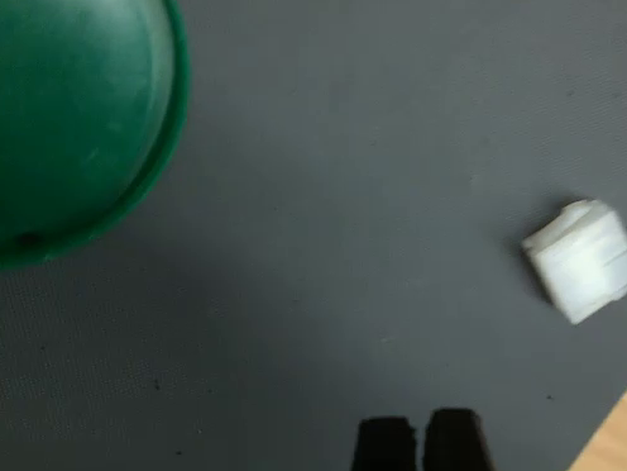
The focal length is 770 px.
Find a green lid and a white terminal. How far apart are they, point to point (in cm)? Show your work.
Green lid: at (63, 74), depth ~ 16.7 cm
White terminal: at (584, 258), depth ~ 20.7 cm
Offset in the image plane ~ 13.0 cm
Depth offset = 20.7 - 16.7 = 4.0 cm
Distance = sqrt(offset in the image plane**2 + depth offset**2) = sqrt(13.0**2 + 4.0**2) = 13.6 cm
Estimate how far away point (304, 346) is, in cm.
20.5
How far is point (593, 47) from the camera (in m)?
0.205
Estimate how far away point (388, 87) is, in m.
0.192
